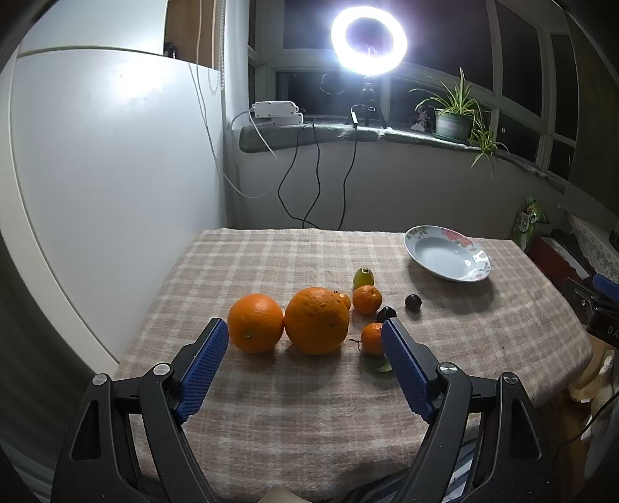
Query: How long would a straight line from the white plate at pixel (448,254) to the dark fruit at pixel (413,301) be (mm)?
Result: 182 mm
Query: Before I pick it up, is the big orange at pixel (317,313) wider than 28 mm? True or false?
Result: true
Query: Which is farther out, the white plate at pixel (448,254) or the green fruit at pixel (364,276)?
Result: the white plate
